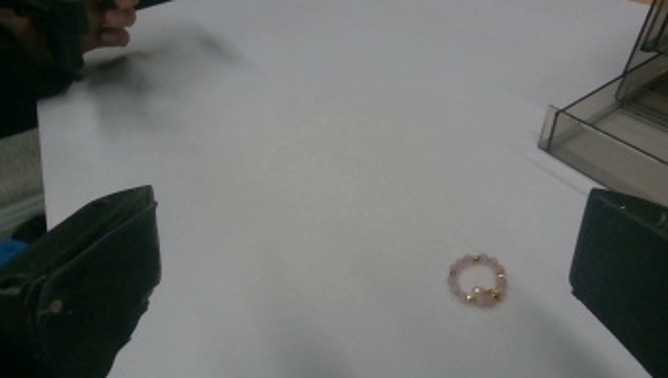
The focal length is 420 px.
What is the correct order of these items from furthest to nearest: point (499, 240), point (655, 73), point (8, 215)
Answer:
point (8, 215), point (655, 73), point (499, 240)

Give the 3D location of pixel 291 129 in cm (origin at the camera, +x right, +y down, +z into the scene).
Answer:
(-3.0, -4.2, 29.6)

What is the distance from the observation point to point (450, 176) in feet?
0.811

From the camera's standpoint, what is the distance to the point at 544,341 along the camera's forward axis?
0.174m

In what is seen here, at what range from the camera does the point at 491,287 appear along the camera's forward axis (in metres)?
0.193

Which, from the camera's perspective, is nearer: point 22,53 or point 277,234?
point 277,234

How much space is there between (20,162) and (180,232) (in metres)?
1.632

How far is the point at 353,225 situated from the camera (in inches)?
8.94

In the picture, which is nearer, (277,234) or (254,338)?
(254,338)

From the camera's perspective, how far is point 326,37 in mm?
398

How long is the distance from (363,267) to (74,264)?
6.32 inches

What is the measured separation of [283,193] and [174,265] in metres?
0.072

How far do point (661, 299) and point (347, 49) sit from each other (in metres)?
0.338

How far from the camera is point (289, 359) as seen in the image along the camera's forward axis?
0.177 meters

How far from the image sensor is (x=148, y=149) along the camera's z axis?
11.66 inches

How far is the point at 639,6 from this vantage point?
1.246ft

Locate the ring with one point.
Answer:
(476, 279)

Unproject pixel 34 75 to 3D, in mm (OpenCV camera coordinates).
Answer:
(-261, -99, 356)
